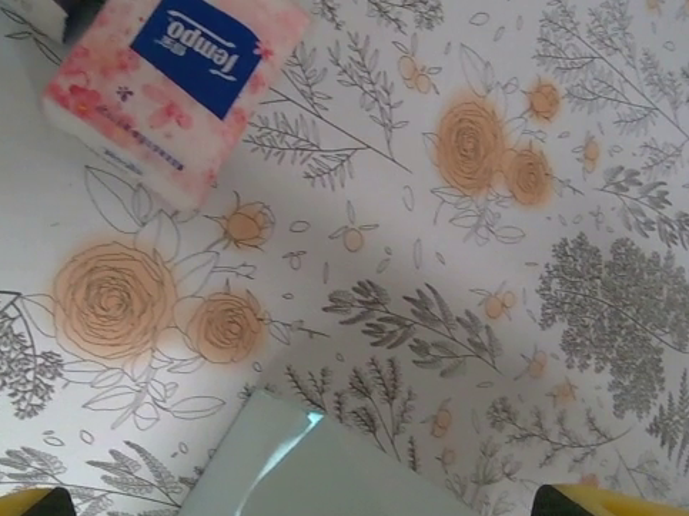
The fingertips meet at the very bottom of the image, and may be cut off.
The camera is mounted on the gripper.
Question: How does the arm need to move the fingertips, in the gripper frame, to reach the pink packet at (160, 87) (cm)? Tell me briefly.
Answer: Go 4.0 centimetres left, 6.0 centimetres up and 10.1 centimetres forward.

